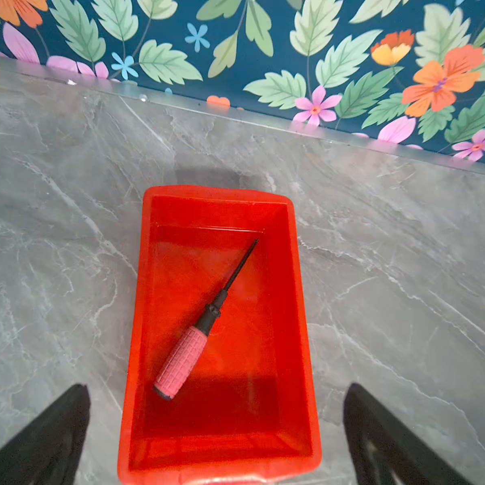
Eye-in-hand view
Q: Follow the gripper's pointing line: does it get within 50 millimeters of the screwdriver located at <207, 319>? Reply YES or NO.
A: NO
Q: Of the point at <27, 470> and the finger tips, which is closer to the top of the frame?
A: the finger tips
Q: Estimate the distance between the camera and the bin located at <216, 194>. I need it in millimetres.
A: about 242 millimeters
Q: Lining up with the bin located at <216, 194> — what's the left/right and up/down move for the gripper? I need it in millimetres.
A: left 8 millimeters, up 15 millimeters
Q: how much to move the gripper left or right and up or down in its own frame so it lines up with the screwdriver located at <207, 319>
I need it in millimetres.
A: left 15 millimeters, down 79 millimeters
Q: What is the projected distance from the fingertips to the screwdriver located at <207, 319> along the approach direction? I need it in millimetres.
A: about 126 millimeters
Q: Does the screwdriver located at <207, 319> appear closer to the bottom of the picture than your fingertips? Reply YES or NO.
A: NO
